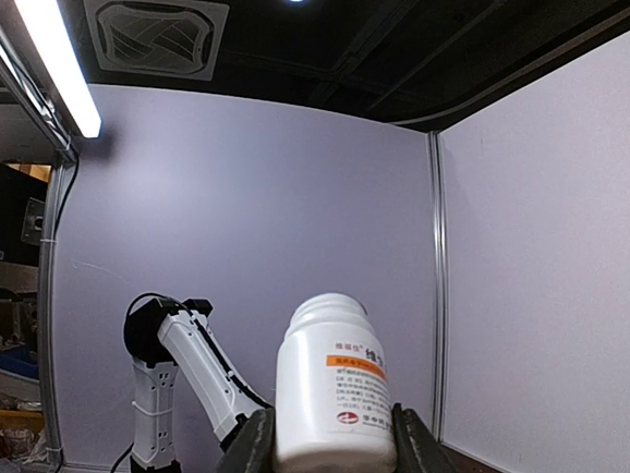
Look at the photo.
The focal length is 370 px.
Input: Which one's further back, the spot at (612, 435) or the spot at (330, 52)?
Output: spot at (330, 52)
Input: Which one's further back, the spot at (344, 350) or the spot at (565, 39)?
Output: spot at (565, 39)
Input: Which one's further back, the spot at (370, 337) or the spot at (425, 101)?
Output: spot at (425, 101)
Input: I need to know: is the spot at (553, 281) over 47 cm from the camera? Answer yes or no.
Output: yes
